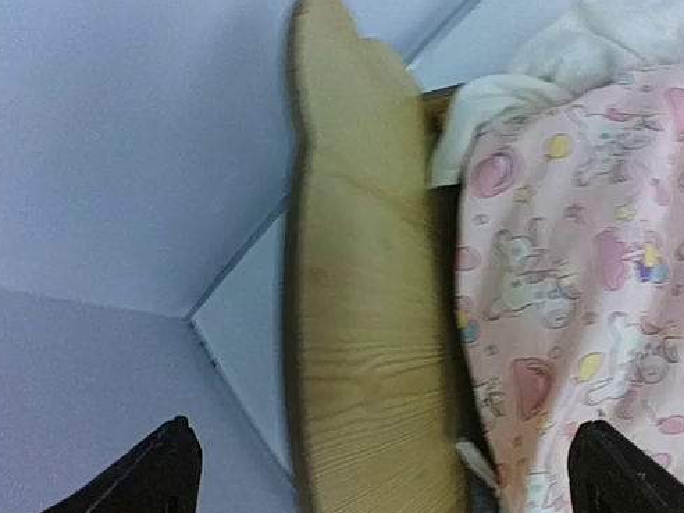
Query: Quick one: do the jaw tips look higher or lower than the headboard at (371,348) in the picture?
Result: lower
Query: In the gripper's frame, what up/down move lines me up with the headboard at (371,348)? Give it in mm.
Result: down: 46 millimetres
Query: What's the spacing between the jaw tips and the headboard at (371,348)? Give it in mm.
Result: 99 millimetres
